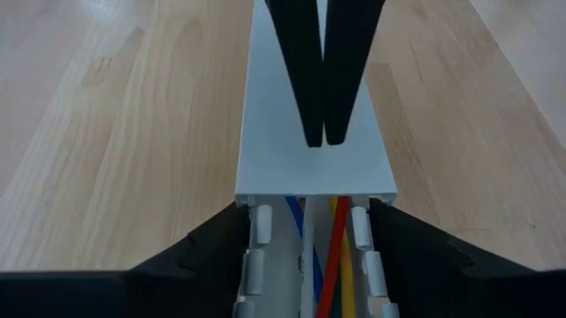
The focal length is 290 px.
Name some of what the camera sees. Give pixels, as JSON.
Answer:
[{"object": "cables", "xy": [332, 261]}]

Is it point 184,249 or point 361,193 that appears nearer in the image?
point 184,249

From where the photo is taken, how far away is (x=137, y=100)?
177 millimetres

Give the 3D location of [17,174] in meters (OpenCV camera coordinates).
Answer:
(-0.142, 0.007, 0.150)

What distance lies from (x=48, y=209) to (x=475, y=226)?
0.212 metres

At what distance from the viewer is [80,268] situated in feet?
0.417

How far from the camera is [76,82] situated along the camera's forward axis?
184 millimetres

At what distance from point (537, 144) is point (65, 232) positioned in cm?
26.0

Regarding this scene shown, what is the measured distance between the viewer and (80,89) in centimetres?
18.1

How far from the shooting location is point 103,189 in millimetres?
146

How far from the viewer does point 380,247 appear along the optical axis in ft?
0.303

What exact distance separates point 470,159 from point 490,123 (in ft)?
0.111

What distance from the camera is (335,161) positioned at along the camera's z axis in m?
0.106

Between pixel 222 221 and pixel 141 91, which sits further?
pixel 141 91

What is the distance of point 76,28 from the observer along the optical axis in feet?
0.692

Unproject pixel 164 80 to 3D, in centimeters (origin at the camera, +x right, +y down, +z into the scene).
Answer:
(-7.9, -5.2, 18.6)

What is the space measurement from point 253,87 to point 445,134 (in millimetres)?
119
